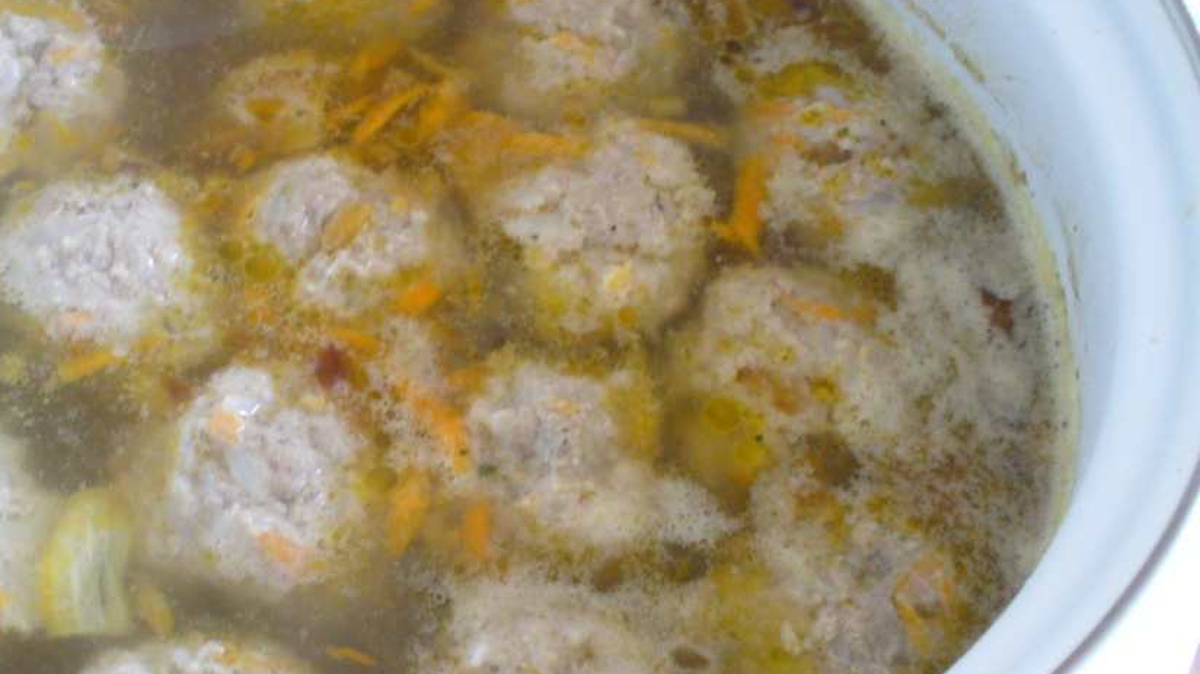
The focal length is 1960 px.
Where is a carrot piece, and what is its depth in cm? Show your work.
Location: (747, 204)
Edge pixels: (741, 246), (755, 155)
Size in pixels = √((755 − 741)² + (246 − 155)²) = 92 px
True size ≈ 1.6 cm
Distance = focal length × true size ÷ size in pixels = 1960 × 1.6 ÷ 92 = 34.1 cm
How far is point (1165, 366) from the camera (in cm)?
26.7
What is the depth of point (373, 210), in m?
0.334
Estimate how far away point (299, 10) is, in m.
0.363
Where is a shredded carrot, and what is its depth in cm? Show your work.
Location: (523, 137)
Edge pixels: (468, 117), (581, 153)
Size in pixels = √((581 − 468)² + (153 − 117)²) = 119 px
True size ≈ 2.1 cm
Distance = focal length × true size ÷ size in pixels = 1960 × 2.1 ÷ 119 = 34.6 cm
